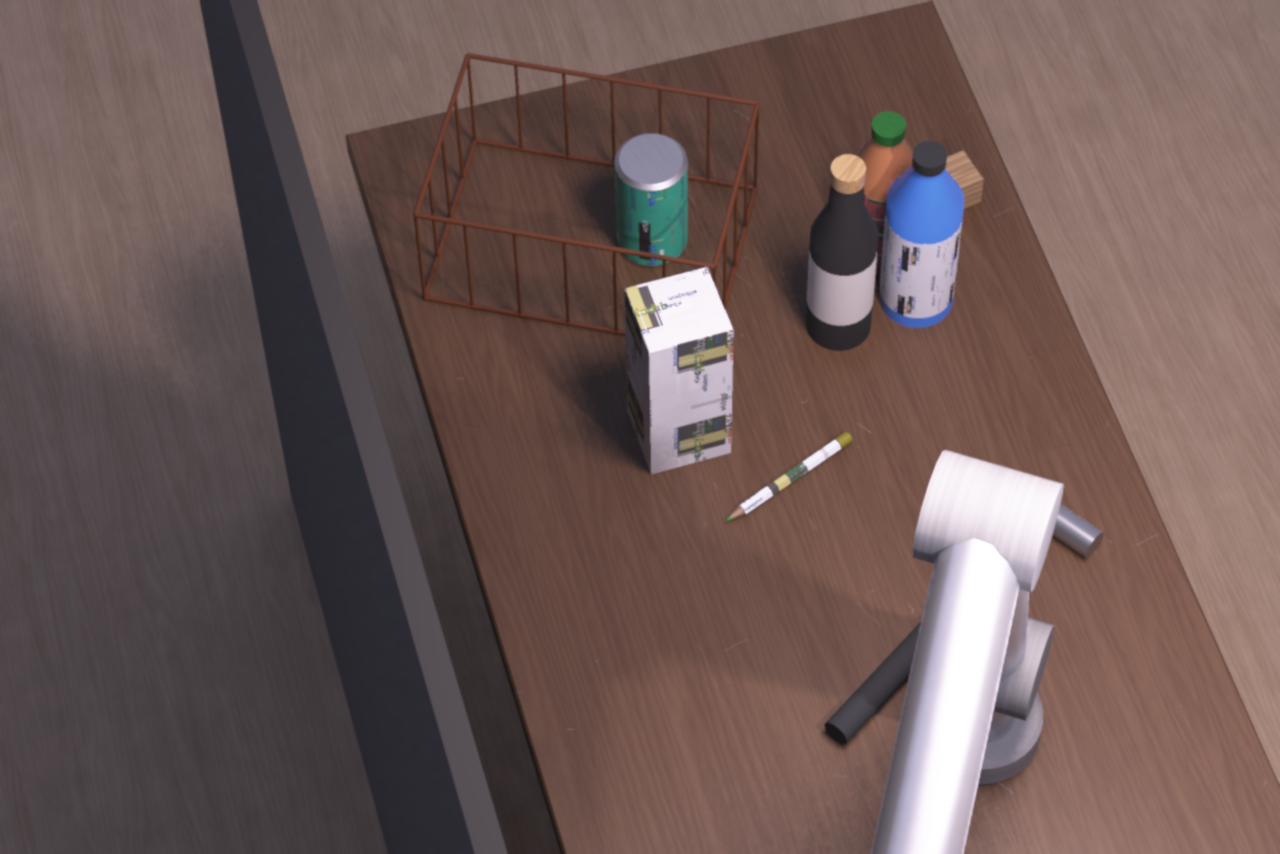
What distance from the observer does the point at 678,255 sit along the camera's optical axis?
3.091 metres

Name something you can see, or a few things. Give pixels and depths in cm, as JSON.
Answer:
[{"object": "bottle", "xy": [842, 262], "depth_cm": 292.3}]

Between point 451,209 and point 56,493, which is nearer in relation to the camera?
point 451,209

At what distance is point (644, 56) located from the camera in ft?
13.190

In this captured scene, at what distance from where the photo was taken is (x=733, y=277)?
3077 millimetres

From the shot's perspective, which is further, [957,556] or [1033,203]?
[1033,203]

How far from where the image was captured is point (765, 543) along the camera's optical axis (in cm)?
292.2

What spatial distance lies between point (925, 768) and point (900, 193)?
2.539 ft

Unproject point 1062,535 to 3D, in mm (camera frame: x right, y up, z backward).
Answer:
(369, -95, -2902)

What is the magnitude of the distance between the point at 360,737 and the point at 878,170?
859 mm

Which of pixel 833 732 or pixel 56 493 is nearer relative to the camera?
pixel 833 732

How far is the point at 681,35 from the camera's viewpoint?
4.038 meters

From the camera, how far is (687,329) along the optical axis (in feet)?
9.244

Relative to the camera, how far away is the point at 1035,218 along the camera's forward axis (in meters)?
3.877

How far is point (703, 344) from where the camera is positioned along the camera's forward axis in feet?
9.254

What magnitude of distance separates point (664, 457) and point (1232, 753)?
0.557 meters

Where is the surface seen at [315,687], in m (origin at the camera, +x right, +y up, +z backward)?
(-0.345, -0.277, -3.541)

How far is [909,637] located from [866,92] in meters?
0.620
